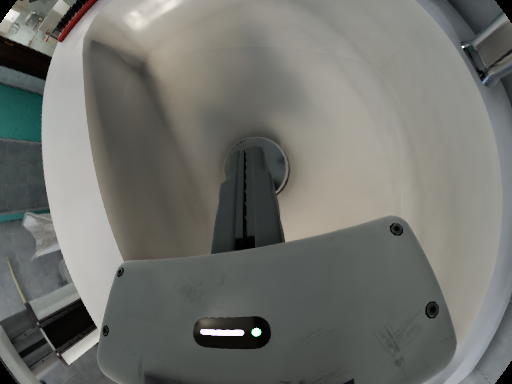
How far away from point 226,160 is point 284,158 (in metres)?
0.053

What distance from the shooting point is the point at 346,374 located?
0.066 feet

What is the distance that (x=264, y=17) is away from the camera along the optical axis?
16.6 cm

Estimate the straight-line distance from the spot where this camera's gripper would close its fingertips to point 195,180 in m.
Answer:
0.070

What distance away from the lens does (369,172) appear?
16.7 centimetres

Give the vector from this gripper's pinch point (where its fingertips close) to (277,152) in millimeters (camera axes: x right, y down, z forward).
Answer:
(24, -1, 17)

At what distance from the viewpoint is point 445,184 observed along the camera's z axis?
0.365 feet

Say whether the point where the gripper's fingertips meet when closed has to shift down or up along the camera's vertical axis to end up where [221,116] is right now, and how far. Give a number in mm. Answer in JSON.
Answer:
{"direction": "up", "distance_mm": 48}

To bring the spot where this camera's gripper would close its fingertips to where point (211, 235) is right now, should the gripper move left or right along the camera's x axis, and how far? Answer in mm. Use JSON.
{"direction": "left", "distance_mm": 39}

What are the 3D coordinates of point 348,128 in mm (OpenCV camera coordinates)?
(96, -66, 168)

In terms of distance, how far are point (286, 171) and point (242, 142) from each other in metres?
0.047

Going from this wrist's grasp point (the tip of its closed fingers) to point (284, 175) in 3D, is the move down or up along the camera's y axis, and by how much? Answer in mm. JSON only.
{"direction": "down", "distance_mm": 19}

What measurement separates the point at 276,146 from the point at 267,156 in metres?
0.013

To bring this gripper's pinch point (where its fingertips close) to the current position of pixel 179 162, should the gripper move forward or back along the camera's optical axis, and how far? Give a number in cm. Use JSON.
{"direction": "forward", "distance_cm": 3.0}

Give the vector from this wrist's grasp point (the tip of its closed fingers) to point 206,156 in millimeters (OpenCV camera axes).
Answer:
(-47, -4, 46)

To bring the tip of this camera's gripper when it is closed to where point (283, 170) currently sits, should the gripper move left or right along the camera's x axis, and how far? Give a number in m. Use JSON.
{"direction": "right", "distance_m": 0.029}

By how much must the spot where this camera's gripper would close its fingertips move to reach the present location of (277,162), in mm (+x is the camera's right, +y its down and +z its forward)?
(24, 8, 16)

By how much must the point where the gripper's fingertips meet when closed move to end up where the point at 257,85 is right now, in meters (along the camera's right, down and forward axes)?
(0.007, -0.083, 0.038)

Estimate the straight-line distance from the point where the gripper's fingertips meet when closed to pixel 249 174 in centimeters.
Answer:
5.1

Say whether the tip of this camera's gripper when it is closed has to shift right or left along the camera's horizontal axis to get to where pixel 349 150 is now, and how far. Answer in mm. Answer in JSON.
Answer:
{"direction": "right", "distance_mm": 101}
